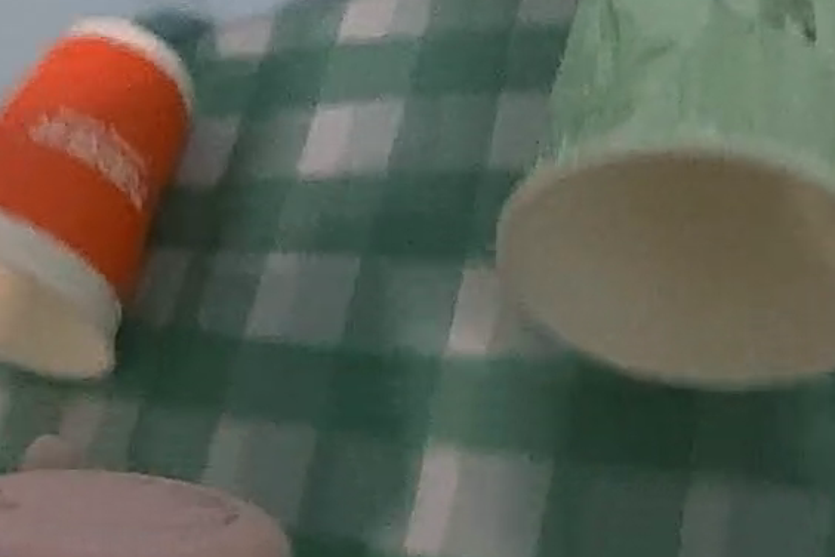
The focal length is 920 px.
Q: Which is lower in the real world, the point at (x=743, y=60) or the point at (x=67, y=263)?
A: the point at (x=67, y=263)
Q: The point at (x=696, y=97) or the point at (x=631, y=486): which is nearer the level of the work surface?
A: the point at (x=631, y=486)
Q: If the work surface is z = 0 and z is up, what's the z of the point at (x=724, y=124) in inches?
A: 3.2 inches
